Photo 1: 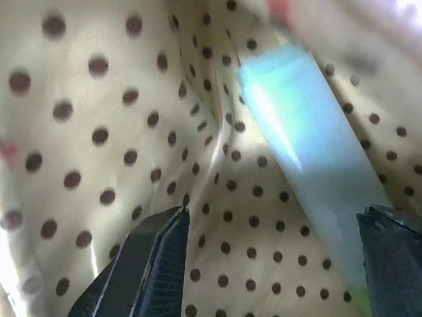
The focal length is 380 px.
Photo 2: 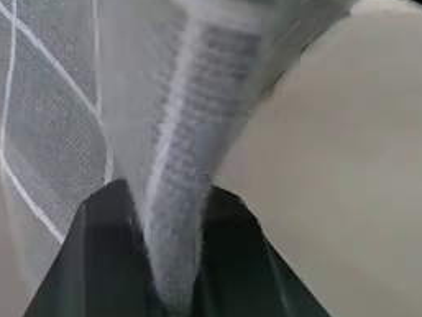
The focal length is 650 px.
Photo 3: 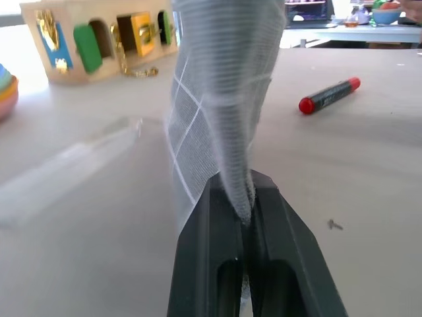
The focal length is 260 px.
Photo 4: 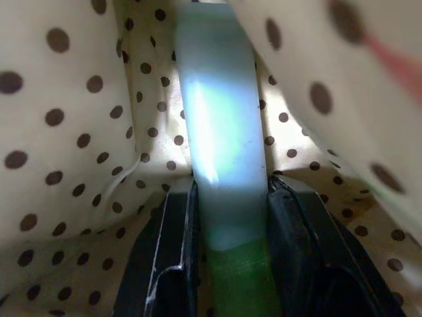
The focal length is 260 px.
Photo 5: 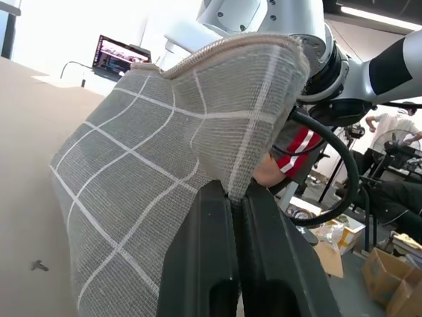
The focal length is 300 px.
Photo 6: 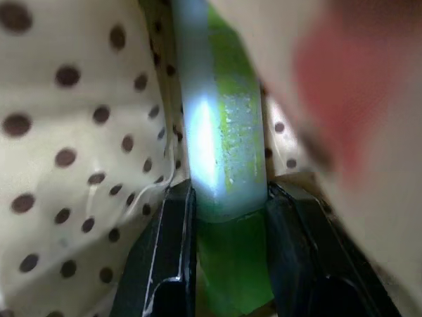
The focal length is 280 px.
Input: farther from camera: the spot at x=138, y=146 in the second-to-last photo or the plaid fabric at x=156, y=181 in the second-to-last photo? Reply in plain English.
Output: The spot at x=138, y=146 in the second-to-last photo is more distant.
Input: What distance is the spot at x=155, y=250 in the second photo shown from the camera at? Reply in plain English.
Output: Depth: 68 millimeters.
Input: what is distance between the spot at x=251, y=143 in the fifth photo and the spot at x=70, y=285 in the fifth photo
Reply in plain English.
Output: About 104 millimeters.
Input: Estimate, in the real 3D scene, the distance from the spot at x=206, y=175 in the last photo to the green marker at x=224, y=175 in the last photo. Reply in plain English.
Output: Roughly 6 millimeters.
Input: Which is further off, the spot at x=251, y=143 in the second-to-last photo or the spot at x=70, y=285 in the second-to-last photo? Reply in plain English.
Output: That's the spot at x=70, y=285 in the second-to-last photo.
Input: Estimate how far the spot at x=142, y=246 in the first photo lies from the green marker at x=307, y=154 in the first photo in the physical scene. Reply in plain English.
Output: I get 68 millimeters.
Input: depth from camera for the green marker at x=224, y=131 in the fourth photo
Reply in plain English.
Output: Roughly 81 millimeters.
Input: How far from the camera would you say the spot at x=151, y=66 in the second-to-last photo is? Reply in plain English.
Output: Looks like 209 millimeters.
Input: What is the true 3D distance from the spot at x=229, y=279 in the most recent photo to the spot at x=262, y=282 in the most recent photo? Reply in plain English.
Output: 12 millimeters or so.
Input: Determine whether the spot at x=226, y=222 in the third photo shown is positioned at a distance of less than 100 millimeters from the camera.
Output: yes
